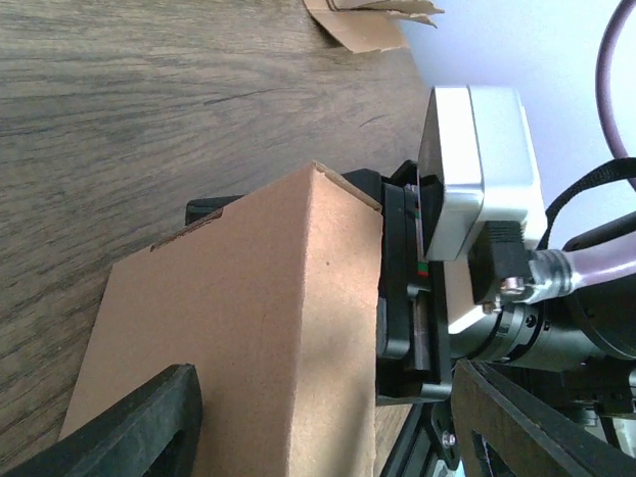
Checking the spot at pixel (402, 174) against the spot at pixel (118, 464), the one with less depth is the spot at pixel (118, 464).
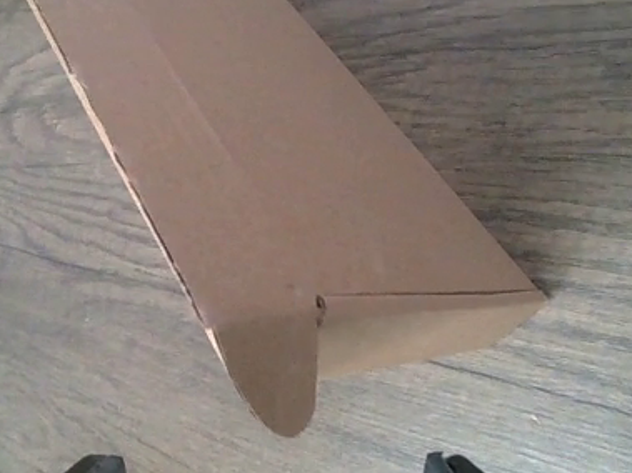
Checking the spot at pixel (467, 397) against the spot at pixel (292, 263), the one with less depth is the spot at pixel (292, 263).
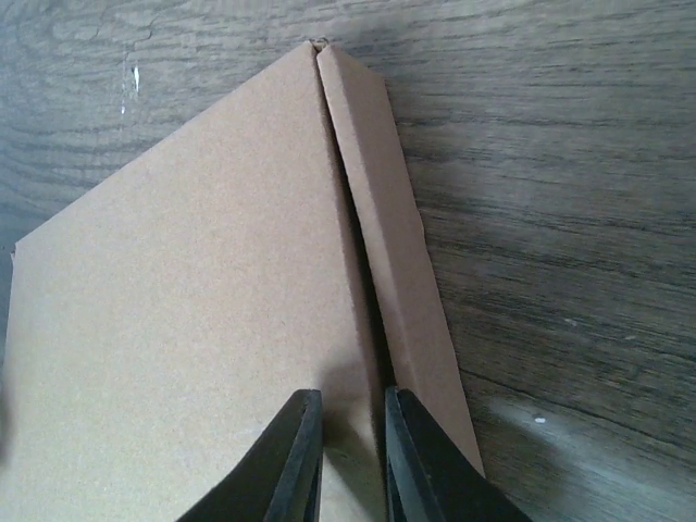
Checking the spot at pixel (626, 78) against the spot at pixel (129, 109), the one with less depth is the spot at pixel (626, 78).
